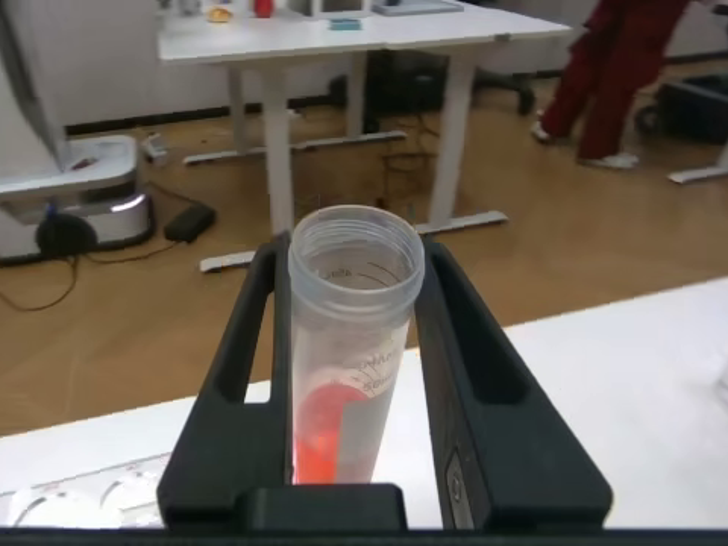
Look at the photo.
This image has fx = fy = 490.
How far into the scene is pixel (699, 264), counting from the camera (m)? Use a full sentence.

From the viewpoint of this photo, pixel (699, 264) is 1.79 m away.

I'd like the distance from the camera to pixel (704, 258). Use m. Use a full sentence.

Pixel (704, 258) is at a depth of 1.83 m.

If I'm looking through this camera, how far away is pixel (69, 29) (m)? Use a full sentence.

In this image, the depth of pixel (69, 29) is roughly 2.43 m.

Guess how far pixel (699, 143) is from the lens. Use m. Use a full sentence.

Pixel (699, 143) has a depth from the camera of 2.71 m.

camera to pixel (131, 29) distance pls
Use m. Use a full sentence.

The z-distance from the camera to pixel (131, 29) is 2.56 m.

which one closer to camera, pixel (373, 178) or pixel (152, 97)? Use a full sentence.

Comparing how far pixel (373, 178) and pixel (152, 97) are from the camera, the nearer is pixel (373, 178).

